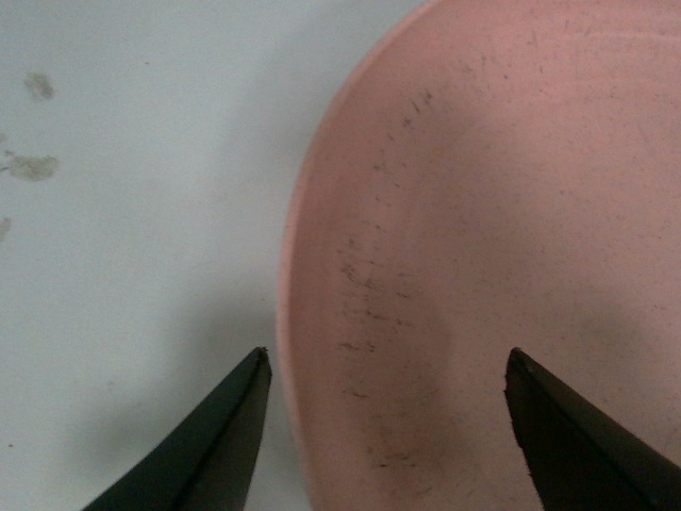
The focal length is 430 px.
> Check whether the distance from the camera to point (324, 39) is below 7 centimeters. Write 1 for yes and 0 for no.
0
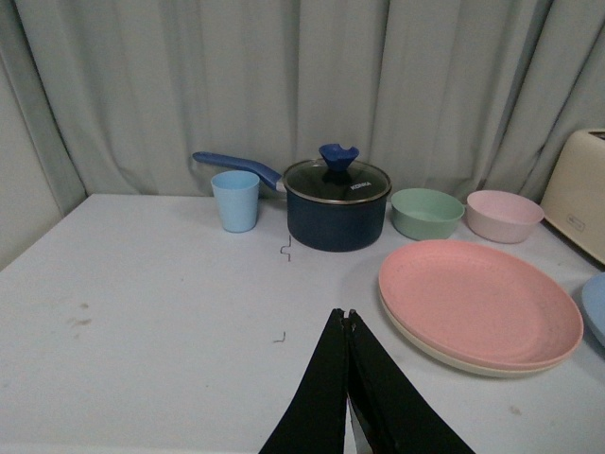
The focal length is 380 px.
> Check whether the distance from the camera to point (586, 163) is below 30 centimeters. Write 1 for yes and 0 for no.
0
